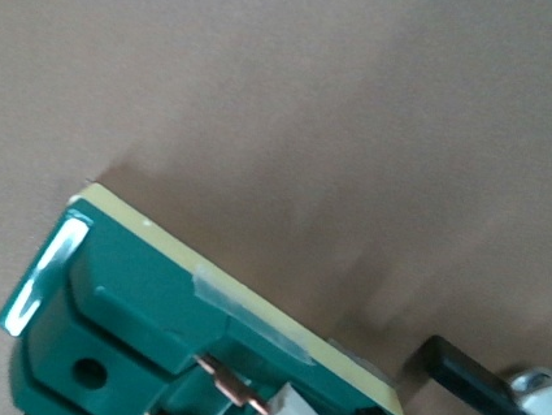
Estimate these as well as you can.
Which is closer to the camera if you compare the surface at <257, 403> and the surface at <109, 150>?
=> the surface at <257, 403>
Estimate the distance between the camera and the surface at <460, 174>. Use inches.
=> 5.9 inches
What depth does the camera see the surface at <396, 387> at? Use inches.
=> 6.6 inches
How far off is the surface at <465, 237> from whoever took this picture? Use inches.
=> 6.1 inches
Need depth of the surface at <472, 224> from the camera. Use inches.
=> 6.1 inches
